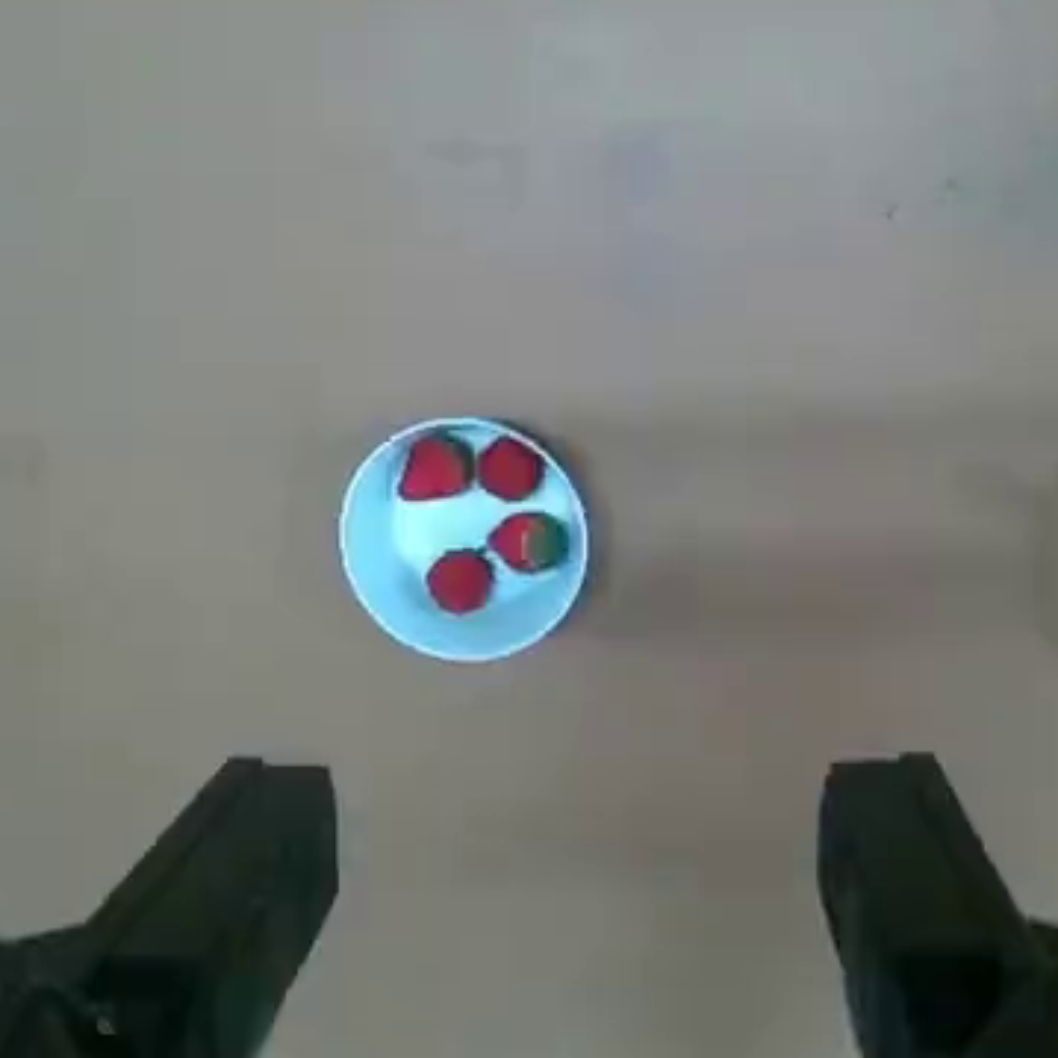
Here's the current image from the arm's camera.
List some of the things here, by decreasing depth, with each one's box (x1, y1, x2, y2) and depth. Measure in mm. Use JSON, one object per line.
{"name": "blue bowl", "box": [336, 418, 589, 663], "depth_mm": 572}
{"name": "red strawberry", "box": [424, 548, 495, 616], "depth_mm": 558}
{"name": "red strawberry", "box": [489, 513, 569, 572], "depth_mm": 551}
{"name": "red strawberry", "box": [398, 433, 474, 501], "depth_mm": 549}
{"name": "red strawberry", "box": [477, 436, 545, 501], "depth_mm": 547}

